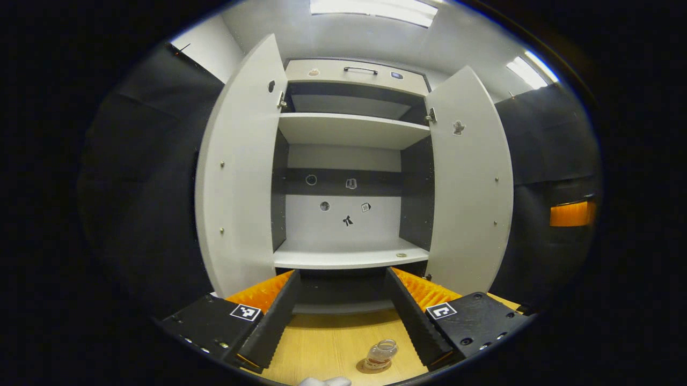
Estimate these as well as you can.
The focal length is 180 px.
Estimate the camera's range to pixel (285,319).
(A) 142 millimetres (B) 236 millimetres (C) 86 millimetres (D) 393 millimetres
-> C
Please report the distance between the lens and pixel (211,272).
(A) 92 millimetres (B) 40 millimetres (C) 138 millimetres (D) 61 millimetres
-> C
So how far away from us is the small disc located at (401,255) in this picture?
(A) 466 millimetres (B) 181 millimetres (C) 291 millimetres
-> A
